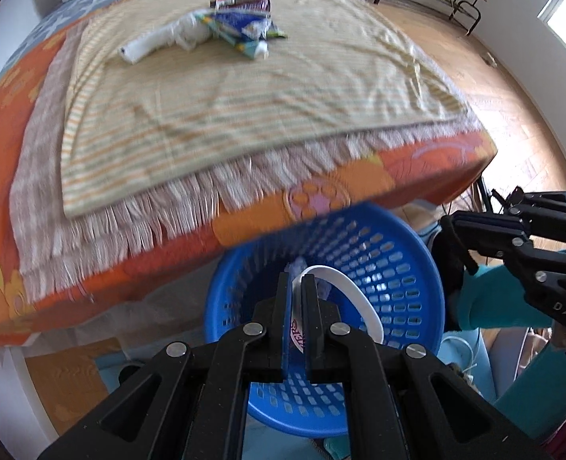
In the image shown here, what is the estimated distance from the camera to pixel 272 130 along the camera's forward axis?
19.5 centimetres

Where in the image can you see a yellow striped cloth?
(229, 95)

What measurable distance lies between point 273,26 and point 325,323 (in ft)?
1.011

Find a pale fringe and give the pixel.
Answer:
(198,202)

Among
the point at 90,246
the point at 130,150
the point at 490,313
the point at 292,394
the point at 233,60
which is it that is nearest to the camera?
the point at 90,246

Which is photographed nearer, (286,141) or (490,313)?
(286,141)

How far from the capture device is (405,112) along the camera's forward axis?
236 millimetres

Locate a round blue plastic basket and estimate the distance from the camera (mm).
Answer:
(377, 246), 300 mm

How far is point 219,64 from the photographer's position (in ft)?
0.679

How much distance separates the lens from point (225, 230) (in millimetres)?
170

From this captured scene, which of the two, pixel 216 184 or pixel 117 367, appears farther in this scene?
pixel 117 367

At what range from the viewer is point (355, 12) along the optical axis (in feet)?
1.042

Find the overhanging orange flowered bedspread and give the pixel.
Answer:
(325, 190)

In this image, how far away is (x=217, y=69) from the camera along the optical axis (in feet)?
0.671

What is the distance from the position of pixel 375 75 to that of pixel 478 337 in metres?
0.691

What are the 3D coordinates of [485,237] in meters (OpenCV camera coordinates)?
(0.120, 0.006, 0.110)

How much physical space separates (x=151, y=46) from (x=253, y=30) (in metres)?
0.126

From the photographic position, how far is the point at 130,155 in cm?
16.8

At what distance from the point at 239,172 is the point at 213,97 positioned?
8.2 centimetres

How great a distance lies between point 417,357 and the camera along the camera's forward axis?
2.39 inches

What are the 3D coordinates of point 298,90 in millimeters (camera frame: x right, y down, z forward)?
(14, -136, 211)

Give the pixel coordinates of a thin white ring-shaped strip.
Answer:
(356, 293)
